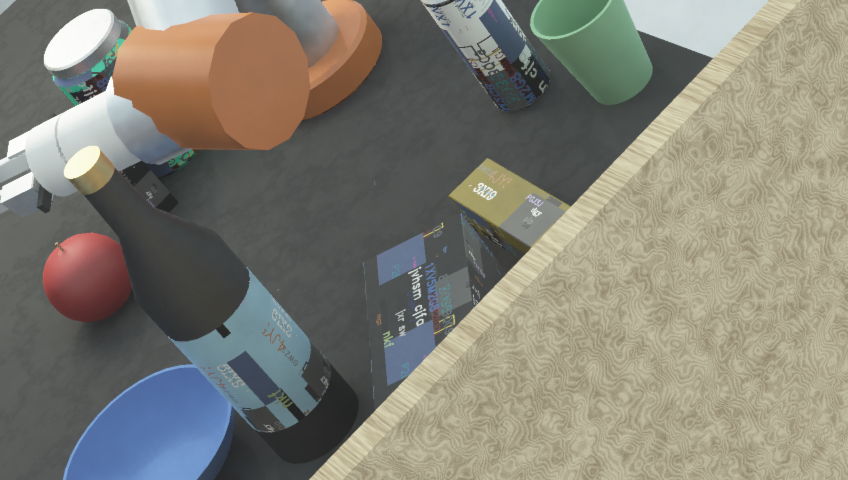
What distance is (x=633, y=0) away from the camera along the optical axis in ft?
10.97

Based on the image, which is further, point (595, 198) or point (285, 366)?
point (285, 366)

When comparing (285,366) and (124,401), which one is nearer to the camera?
(285,366)

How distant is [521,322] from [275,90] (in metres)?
0.48

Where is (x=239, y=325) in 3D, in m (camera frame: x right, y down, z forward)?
(-0.132, 0.061, 1.539)

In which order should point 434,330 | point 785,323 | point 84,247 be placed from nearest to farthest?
point 785,323, point 434,330, point 84,247

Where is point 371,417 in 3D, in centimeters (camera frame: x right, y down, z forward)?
(-2.7, 9.2, 112.0)

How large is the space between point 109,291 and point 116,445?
18.0 cm

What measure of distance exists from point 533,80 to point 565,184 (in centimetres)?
12.1

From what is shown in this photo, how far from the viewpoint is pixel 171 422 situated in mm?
1731

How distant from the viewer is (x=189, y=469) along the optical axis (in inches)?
66.42

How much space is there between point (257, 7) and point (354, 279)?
0.957 feet

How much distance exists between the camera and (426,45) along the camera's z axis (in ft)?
6.32

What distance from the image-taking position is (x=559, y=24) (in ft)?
5.66

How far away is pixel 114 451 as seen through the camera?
68.12 inches

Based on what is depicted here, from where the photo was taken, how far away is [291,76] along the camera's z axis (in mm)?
1572

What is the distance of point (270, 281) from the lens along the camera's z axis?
180.8 centimetres
